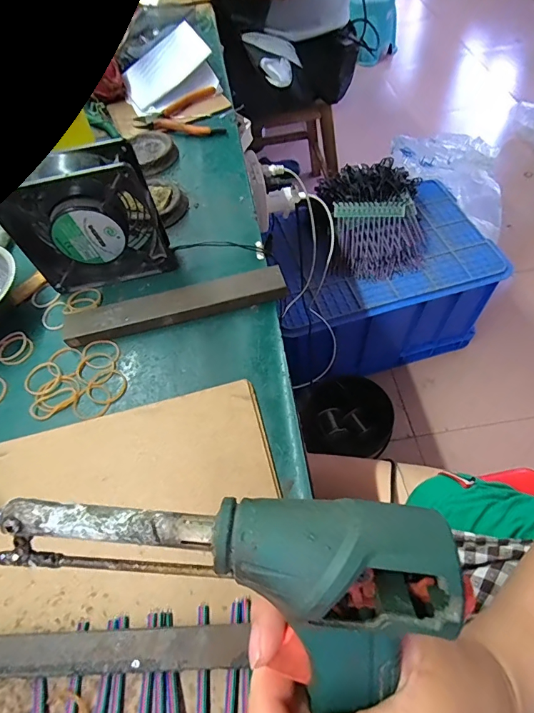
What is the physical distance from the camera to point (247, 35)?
36.79 inches

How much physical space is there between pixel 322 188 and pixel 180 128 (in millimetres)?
546

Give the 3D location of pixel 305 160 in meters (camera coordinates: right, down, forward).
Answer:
(0.158, -0.809, 1.647)

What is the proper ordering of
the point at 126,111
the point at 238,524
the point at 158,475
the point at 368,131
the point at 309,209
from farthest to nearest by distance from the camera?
the point at 368,131 > the point at 309,209 > the point at 126,111 > the point at 158,475 > the point at 238,524

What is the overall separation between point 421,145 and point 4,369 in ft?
3.798

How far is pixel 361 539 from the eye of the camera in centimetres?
13.9

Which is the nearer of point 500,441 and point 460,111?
point 500,441

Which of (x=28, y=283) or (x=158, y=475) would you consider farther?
(x=28, y=283)

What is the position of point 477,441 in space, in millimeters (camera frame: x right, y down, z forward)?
(557, 223, 1053)

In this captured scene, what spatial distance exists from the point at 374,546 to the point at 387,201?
959mm

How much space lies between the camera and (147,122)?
0.545 metres

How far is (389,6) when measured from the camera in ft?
6.534

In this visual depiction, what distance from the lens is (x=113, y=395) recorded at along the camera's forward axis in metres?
0.342

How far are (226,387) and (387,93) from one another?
2.298 m

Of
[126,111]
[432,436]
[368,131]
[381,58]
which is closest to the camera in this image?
[126,111]

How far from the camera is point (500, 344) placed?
4.019ft

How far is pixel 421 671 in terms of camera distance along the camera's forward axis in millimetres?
158

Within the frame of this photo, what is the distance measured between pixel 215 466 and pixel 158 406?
0.070 m

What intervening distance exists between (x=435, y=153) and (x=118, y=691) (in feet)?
4.127

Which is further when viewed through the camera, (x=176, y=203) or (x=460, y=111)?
(x=460, y=111)

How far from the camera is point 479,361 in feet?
3.953

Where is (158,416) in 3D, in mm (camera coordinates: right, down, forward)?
(-88, 49, 321)

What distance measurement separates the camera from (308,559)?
5.45 inches
